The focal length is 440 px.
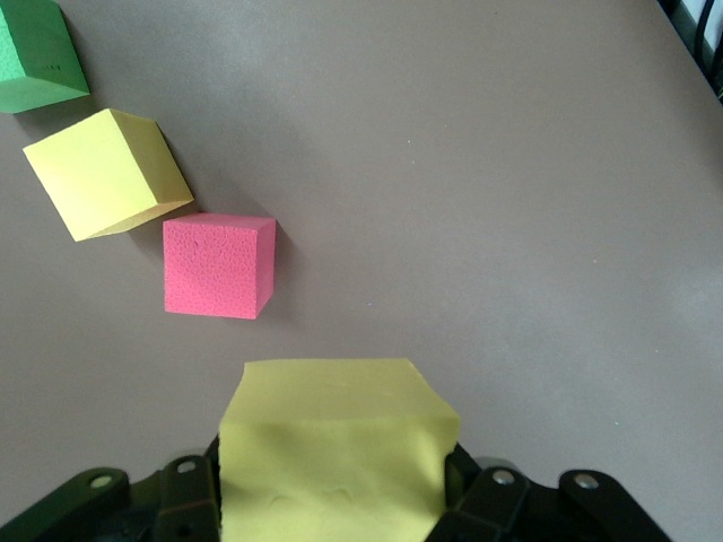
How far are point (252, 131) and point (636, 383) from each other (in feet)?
1.23

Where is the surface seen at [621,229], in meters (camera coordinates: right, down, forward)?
(0.201, -0.036, 0.341)

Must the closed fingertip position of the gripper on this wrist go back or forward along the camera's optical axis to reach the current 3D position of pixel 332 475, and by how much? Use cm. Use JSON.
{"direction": "back", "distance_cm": 5.1}

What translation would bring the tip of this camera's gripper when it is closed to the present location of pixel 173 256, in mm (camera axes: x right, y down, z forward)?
(-111, -74, 113)

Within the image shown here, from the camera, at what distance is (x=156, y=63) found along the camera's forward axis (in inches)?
12.04

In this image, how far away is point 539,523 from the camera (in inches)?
3.86

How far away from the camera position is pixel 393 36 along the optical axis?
305 mm

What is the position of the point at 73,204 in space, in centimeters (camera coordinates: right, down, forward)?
(-18.0, -4.4, 26.9)

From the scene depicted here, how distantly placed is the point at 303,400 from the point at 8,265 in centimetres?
33.7

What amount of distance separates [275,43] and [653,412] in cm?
43.0

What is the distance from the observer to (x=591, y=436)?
15.13 inches

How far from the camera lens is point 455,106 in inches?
12.48

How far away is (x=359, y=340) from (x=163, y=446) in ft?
0.64

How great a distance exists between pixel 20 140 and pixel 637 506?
40.9 cm

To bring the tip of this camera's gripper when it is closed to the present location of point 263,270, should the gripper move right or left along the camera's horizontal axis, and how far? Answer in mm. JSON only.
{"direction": "left", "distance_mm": 59}

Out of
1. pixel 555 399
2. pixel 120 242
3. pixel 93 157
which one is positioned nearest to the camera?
pixel 93 157

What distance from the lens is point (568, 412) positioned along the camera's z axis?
0.38 meters

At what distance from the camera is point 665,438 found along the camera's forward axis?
0.39m

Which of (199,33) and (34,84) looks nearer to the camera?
(34,84)

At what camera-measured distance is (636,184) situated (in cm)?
33.3

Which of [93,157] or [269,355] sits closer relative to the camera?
[93,157]

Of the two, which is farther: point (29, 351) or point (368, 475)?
point (29, 351)

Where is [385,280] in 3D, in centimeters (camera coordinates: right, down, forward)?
(1.6, 0.4, 34.7)

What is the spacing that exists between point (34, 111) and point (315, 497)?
0.35 m

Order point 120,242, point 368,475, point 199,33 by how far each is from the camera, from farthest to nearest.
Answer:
point 120,242, point 199,33, point 368,475

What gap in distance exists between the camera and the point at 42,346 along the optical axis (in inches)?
13.88

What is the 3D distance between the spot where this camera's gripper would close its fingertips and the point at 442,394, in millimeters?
224
